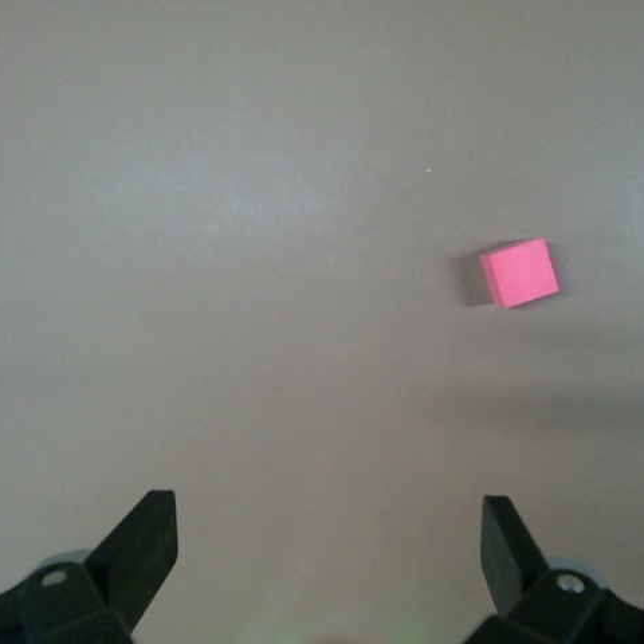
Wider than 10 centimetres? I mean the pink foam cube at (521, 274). no
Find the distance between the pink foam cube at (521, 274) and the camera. Roughly 547 millimetres from the viewpoint.
